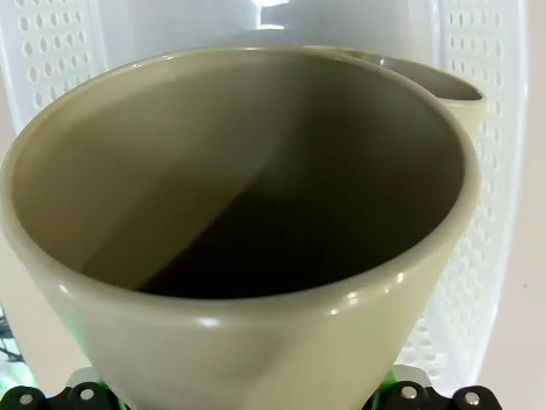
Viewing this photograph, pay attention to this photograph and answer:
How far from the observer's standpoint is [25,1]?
14.8 cm

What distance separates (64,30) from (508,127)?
8.24 inches

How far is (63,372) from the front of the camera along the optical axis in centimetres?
32.4

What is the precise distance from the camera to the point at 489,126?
0.170 metres

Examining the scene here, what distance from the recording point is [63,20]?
18.0 cm

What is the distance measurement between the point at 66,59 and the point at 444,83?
17.5 centimetres

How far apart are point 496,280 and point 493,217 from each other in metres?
0.031

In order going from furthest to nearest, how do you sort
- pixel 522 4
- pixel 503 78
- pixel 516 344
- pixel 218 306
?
pixel 516 344, pixel 503 78, pixel 522 4, pixel 218 306

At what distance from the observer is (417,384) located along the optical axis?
99mm

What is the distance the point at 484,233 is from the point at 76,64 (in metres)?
0.219

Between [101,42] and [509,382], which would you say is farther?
[509,382]

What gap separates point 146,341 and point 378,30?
21.5 centimetres

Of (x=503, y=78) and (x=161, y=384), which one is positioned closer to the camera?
(x=161, y=384)

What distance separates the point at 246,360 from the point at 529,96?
0.247m

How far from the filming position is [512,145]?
0.503 ft

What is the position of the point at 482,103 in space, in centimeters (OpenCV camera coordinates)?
(8.1, -3.9, 14.6)

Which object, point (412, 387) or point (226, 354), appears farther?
point (412, 387)

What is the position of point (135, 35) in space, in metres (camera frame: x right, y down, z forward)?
(-0.080, -0.101, 0.228)

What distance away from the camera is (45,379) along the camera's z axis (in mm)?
331

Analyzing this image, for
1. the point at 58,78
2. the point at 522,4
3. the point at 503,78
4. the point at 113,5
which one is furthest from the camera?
the point at 113,5

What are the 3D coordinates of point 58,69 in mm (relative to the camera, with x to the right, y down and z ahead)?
(-101, -65, 177)

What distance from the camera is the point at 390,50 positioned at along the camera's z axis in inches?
8.69

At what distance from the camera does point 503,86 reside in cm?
15.2
